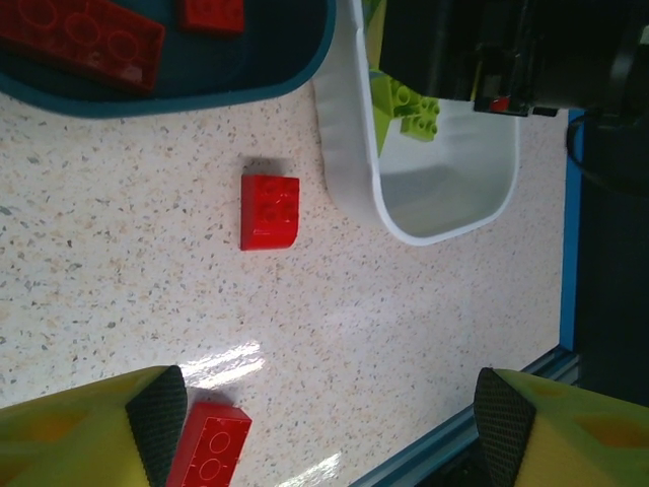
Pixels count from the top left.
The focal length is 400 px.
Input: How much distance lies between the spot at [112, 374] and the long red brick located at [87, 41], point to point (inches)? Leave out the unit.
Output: 6.6
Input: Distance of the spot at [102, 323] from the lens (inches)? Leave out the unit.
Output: 8.2
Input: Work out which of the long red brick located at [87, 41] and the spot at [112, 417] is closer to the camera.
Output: spot at [112, 417]
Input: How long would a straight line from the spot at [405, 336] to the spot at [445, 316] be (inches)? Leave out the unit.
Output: 2.3
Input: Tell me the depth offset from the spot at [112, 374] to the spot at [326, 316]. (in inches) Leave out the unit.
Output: 3.4
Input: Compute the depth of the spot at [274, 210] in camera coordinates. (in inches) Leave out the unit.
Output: 9.5
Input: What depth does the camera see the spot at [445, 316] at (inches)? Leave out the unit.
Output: 15.3
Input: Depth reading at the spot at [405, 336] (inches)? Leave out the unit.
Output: 14.0
